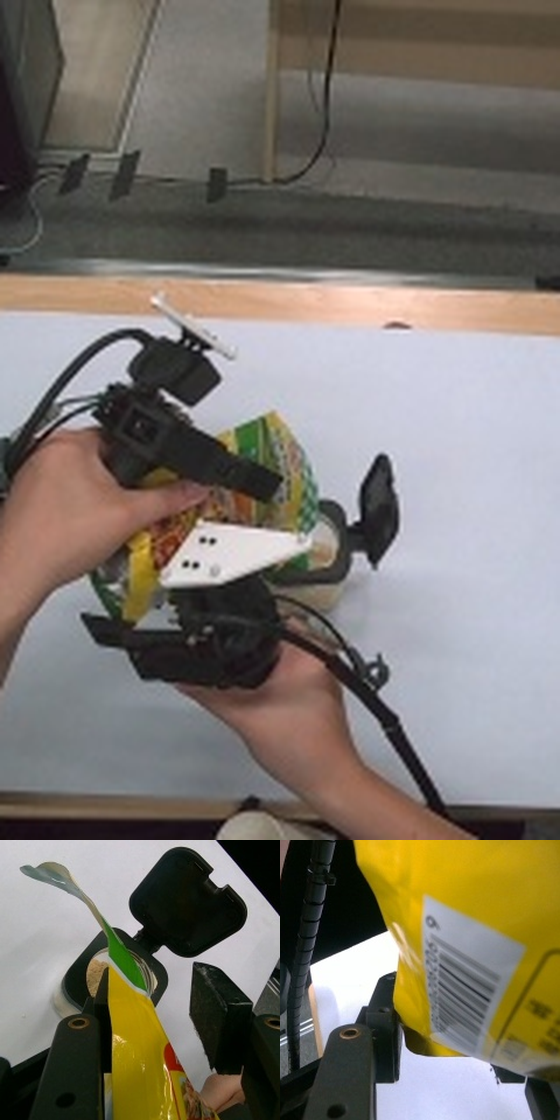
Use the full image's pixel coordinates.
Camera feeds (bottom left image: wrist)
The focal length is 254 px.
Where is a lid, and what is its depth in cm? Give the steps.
Position in the image: (188, 898)
Opposite edges: (147, 876), (215, 944)
Apparent size = √((215 − 147)² + (944 − 876)²) = 96 px
Actual size ≈ 7.1 cm
Distance = focal length × actual size / apparent size = 254 × 7.1 / 96 = 18.8 cm
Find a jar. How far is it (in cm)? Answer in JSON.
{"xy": [77, 971], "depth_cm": 19.2}
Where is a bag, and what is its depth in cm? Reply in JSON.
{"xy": [139, 1044], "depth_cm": 8.0}
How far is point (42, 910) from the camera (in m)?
0.273
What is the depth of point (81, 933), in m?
0.286
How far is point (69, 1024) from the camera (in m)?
0.074
